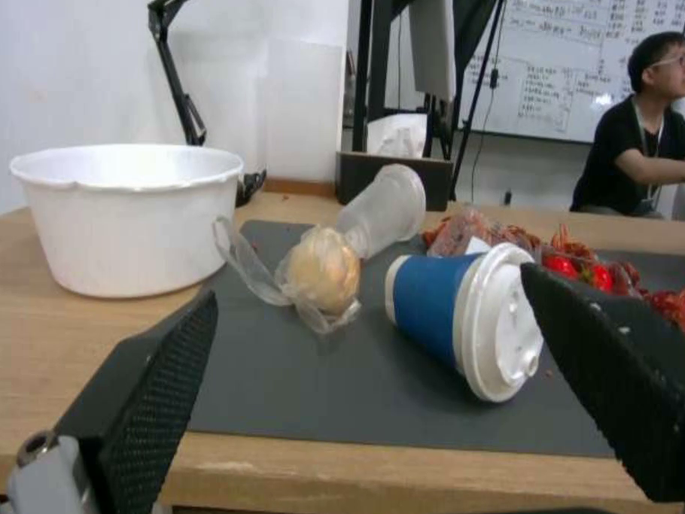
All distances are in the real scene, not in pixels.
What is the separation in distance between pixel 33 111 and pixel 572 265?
3.374 feet

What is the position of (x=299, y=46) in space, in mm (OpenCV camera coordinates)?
(-84, -305, 707)

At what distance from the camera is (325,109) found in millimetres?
747

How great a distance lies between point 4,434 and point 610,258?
2.453 feet

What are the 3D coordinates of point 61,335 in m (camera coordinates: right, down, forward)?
(-0.240, 0.050, 0.305)

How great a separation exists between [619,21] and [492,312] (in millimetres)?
3004

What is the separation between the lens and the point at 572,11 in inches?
93.86

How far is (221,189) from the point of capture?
1.253ft

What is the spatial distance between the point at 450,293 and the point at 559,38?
2759 mm

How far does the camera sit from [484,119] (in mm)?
2533

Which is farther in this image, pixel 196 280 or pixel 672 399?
pixel 196 280

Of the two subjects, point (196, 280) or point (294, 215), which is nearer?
point (196, 280)

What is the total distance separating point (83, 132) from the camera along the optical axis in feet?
2.56

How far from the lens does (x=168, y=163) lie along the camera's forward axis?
0.51 meters

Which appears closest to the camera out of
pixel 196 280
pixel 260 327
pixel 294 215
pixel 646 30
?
pixel 260 327

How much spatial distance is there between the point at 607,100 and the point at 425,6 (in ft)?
6.32

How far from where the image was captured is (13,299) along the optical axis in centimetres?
34.3

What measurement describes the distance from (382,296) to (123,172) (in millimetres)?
368

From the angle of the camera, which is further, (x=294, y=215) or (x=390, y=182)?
(x=294, y=215)

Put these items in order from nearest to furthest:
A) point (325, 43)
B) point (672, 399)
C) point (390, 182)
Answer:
point (672, 399) → point (390, 182) → point (325, 43)

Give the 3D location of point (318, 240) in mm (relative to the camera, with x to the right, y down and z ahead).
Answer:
(-23, -12, 358)

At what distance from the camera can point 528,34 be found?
2400 mm

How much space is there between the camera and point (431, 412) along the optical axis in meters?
0.26
